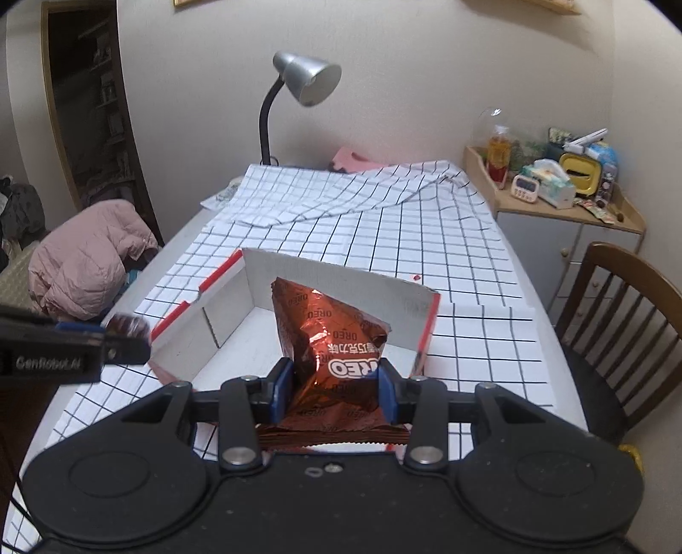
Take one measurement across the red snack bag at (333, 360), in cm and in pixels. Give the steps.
Real size ≈ 6.6 cm
Endpoints: (333, 298), (333, 442)
Size in the image = 442 − 298 = 144 px
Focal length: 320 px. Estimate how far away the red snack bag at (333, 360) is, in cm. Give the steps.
Depth = focal length × real size ÷ size in the image = 320 × 6.6 ÷ 144 = 14.7 cm
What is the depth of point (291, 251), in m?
0.634
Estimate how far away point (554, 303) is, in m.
0.873
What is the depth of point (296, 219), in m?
0.728
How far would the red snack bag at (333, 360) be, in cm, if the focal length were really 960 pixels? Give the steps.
Depth = focal length × real size ÷ size in the image = 960 × 6.6 ÷ 144 = 44.0 cm
